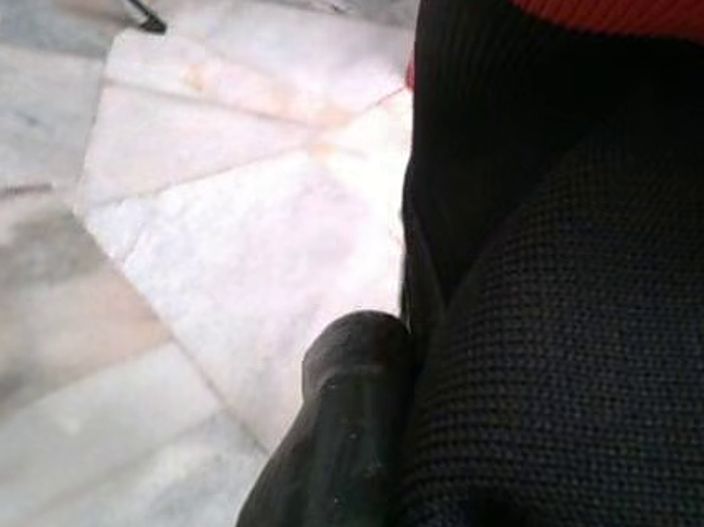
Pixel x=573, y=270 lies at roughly 0.05 m from the camera.
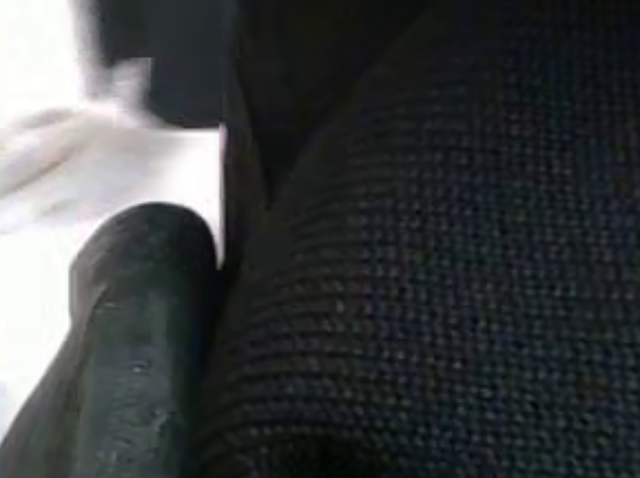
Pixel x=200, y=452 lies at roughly 0.06 m from the camera.
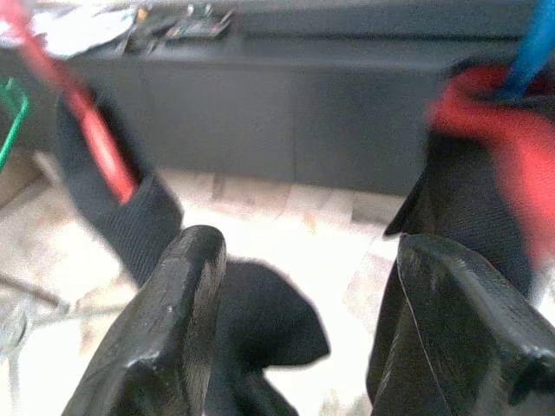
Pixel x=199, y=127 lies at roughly 0.93 m from the camera.
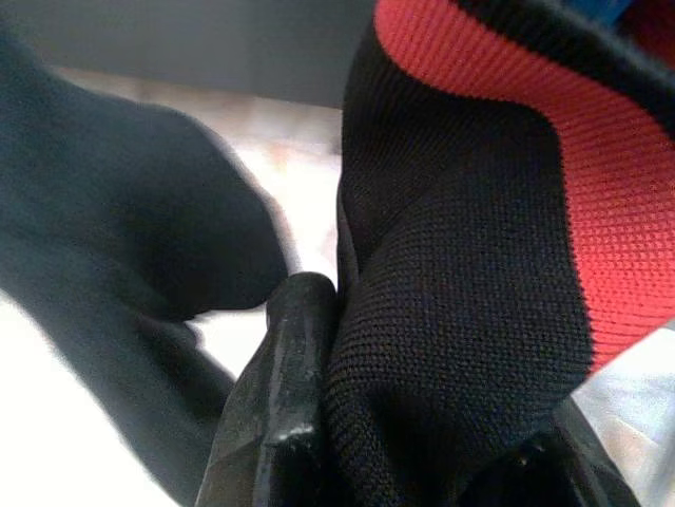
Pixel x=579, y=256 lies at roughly 0.05 m from the camera.
